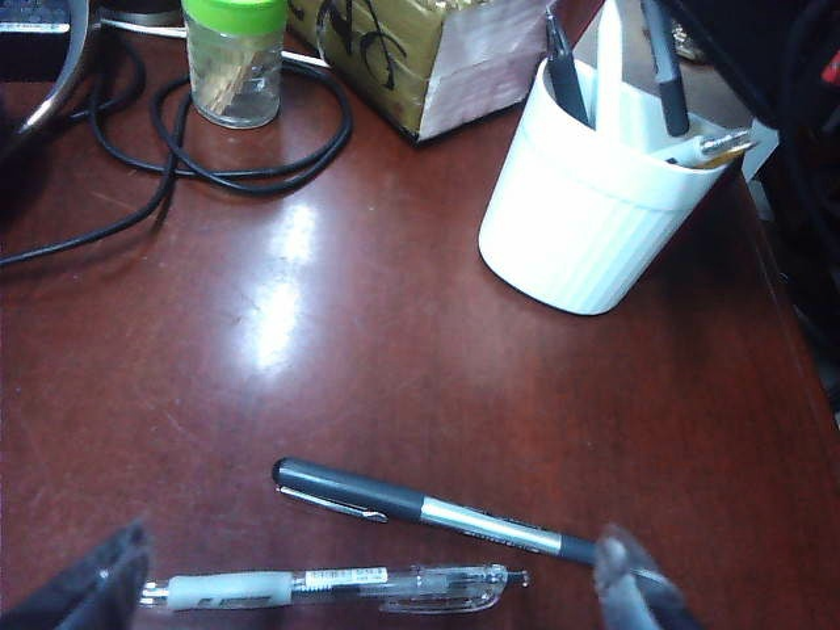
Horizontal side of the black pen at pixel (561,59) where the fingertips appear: left
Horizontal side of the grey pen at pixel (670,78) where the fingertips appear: left
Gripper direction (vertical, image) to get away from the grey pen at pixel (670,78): down.
